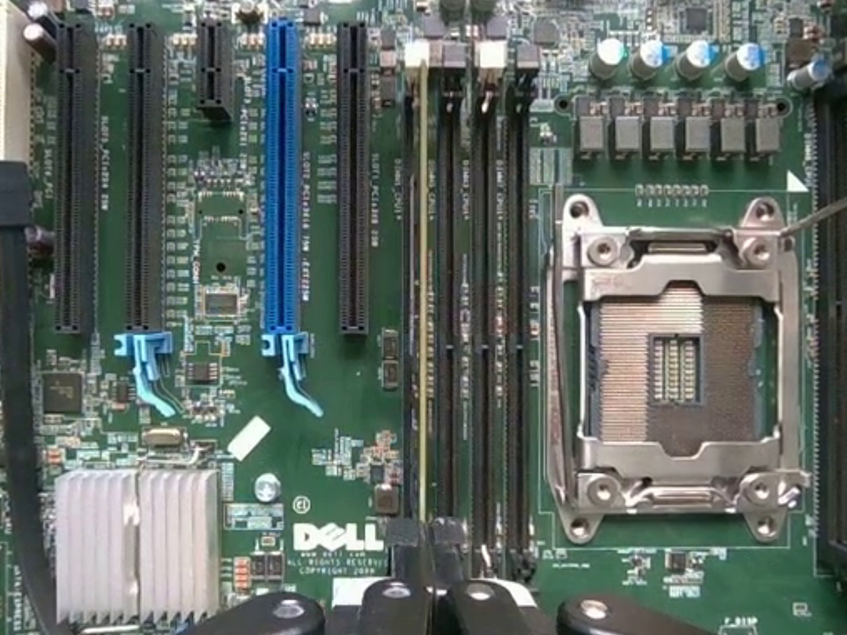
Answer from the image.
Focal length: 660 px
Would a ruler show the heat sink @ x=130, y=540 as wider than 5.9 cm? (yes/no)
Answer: no
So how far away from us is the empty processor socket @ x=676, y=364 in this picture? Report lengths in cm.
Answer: Around 19.5 cm.
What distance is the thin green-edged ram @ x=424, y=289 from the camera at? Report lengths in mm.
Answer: The depth is 190 mm.
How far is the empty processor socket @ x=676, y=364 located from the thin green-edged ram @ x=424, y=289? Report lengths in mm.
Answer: Roughly 79 mm.
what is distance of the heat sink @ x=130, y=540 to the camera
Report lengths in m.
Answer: Around 0.187 m.
